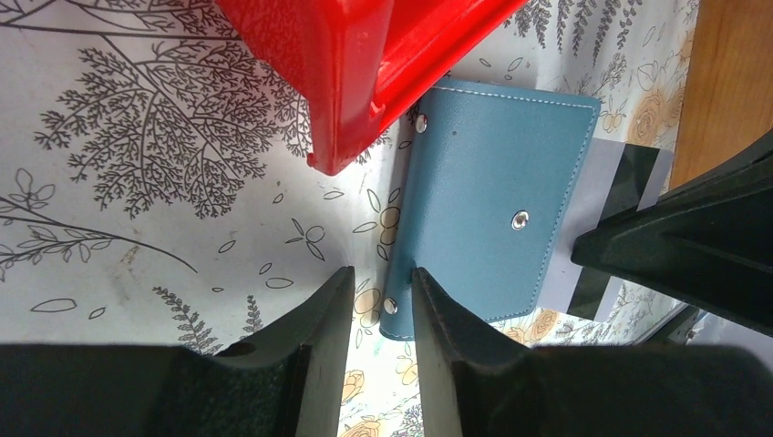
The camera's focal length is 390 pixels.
To be at the red bin at column 365, row 55, must the card at column 606, row 196 go farther from the camera or closer to it? Closer.
Compared with the card at column 606, row 196, which side is the red bin at column 365, row 55 on in the image, left or right? Left.
